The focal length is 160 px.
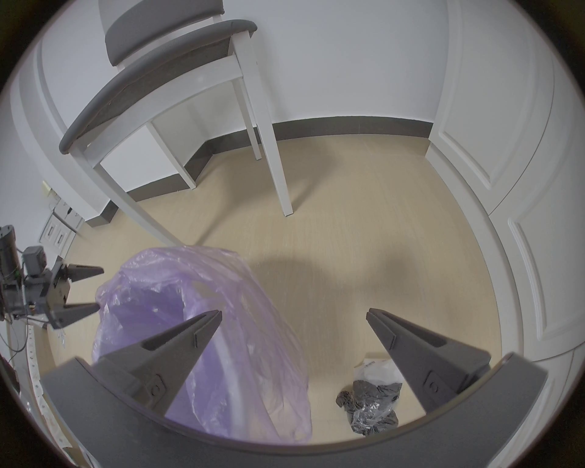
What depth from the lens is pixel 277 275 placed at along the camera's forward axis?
1.199ft

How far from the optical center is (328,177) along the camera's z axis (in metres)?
0.520

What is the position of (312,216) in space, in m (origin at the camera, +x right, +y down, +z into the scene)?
(0.057, -0.050, 0.441)

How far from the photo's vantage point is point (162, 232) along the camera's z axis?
33.1 centimetres

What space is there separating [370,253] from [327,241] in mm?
109

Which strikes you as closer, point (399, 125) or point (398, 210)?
point (398, 210)

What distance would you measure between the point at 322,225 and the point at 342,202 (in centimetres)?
10.3

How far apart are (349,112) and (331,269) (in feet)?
2.304

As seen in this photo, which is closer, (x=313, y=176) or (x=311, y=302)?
(x=311, y=302)

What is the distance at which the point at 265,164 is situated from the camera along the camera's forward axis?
62.9cm

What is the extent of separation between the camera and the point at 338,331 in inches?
11.02

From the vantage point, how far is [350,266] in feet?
1.142

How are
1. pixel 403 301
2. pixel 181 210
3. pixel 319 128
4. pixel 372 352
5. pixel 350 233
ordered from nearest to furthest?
pixel 372 352, pixel 403 301, pixel 350 233, pixel 181 210, pixel 319 128

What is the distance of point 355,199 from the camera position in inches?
17.78

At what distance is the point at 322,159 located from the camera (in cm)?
58.6

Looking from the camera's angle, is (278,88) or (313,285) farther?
(278,88)

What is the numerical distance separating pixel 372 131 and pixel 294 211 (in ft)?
2.027

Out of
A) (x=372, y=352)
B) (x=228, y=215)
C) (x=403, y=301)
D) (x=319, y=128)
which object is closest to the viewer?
(x=372, y=352)

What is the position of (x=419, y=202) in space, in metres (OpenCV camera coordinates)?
(0.398, -0.100, 0.408)

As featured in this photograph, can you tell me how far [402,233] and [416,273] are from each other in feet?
0.366

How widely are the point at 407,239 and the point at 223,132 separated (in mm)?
905

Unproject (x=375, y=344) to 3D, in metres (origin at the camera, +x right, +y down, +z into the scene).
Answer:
(0.166, 0.218, 0.252)

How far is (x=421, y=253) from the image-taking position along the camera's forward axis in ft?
1.074
